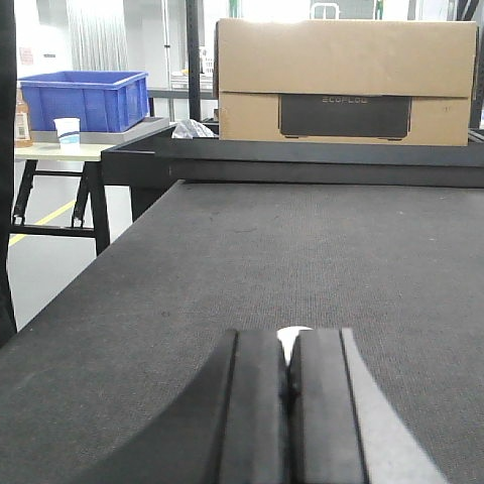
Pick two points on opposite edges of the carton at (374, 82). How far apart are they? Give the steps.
True span: about 47.1 cm
Opposite edges: (215, 79), (472, 84)
Span in the image = sqrt((472 - 215)^2 + (84 - 79)^2) = 257 px
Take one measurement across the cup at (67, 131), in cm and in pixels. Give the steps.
True span: about 9.0 cm
Opposite edges: (67, 118), (67, 149)
Span in the image = 149 - 118 = 31 px
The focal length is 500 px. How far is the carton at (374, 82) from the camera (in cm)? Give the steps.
Distance = focal length * true span / span in the image = 500 * 47.1 / 257 = 91.6 cm
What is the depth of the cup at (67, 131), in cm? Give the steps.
Distance = focal length * true span / span in the image = 500 * 9.0 / 31 = 145.2 cm
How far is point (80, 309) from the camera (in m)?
0.482
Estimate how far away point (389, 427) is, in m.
0.078
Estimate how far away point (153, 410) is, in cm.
33.5
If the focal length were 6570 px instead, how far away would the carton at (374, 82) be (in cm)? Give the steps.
Distance = focal length * true span / span in the image = 6570 * 47.1 / 257 = 1204.1 cm
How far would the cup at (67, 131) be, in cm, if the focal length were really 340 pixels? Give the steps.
Distance = focal length * true span / span in the image = 340 * 9.0 / 31 = 98.7 cm
